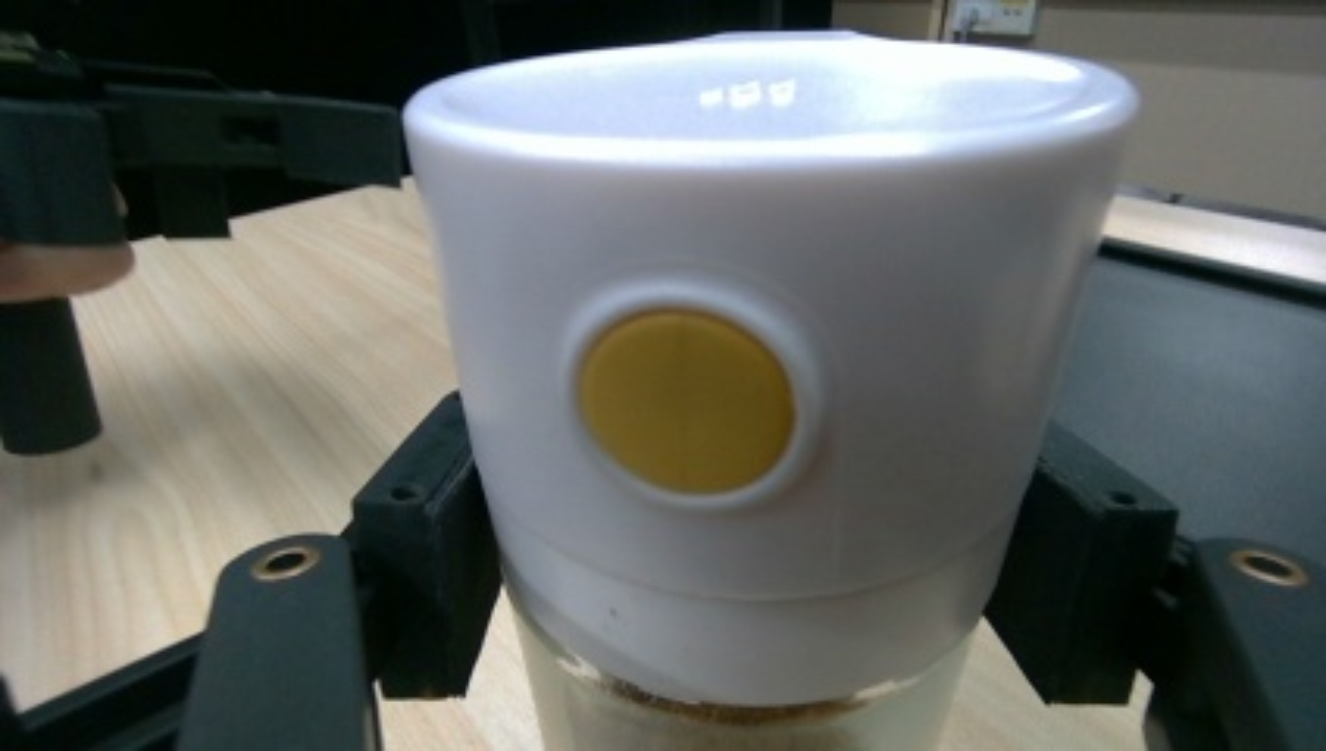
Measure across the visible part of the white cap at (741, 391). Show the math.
Actual span ≈ 5.6 cm
Edges: (461, 391), (1052, 391)
Apparent span = 1052 - 461 = 591 px
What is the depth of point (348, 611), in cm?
6.1
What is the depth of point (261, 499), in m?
0.24
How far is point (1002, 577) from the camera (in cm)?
8.5
